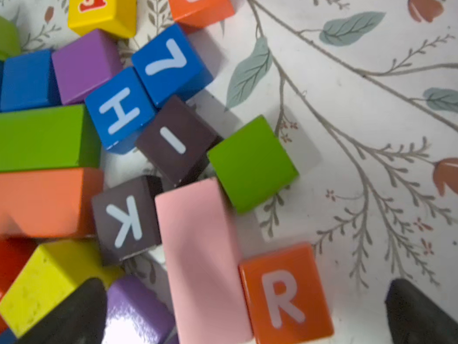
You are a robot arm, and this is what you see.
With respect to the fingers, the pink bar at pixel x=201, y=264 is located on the left.
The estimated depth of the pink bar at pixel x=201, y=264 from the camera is 12 cm.
